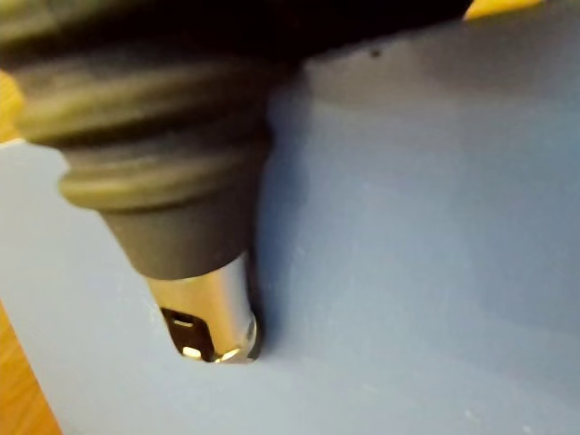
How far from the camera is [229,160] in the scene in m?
0.072

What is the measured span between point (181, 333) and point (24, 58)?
3.41 inches

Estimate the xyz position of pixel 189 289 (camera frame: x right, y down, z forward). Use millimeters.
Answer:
(-32, 23, 85)

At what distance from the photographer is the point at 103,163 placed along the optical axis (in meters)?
0.064

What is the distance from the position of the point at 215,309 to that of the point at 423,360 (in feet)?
0.330

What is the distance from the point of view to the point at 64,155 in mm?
66

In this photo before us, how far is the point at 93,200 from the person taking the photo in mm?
68

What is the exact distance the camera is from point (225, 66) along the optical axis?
0.061 m

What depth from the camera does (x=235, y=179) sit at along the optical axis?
7.6cm

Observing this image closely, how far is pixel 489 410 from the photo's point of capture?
12.5cm

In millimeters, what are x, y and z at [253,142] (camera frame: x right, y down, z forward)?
(-10, -21, 77)

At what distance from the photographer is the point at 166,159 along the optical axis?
0.210ft

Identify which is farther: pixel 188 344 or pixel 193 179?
pixel 188 344

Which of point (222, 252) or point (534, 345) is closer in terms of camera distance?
point (222, 252)

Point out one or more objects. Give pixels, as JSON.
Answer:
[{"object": "blue folder", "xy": [408, 225]}]

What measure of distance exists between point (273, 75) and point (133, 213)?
52 mm
